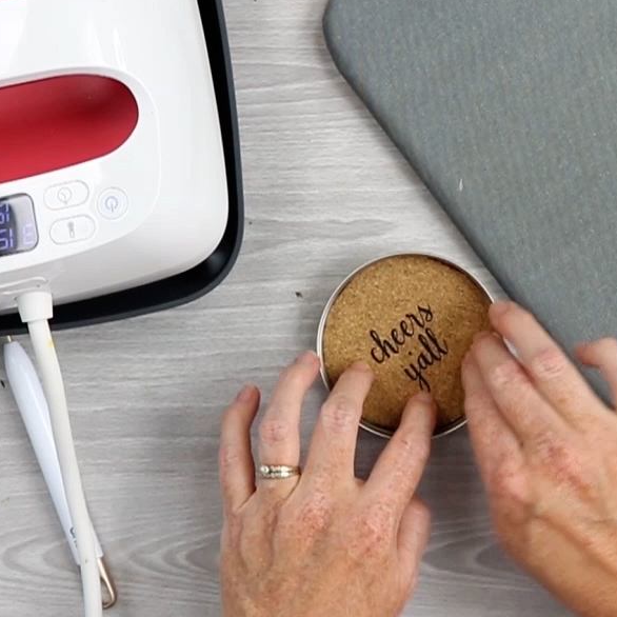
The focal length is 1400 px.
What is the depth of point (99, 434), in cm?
70.9
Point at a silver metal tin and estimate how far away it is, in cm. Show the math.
Pixel: (345, 285)
Edges: (359, 423), (413, 253)
Apparent span = √((413 - 359)² + (423 - 253)²) = 178 px
Actual span ≈ 8.7 cm
Distance = focal length · actual span / apparent span = 1400 · 8.7 / 178 = 68.4 cm
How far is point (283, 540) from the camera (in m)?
0.647
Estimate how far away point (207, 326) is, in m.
0.712
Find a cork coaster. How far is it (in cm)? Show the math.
Pixel: (405, 335)
Edges: (383, 434), (423, 256)
Apparent span = √((423 - 383)² + (434 - 256)²) = 182 px
Actual span ≈ 9.0 cm
Distance = focal length · actual span / apparent span = 1400 · 9.0 / 182 = 69.2 cm
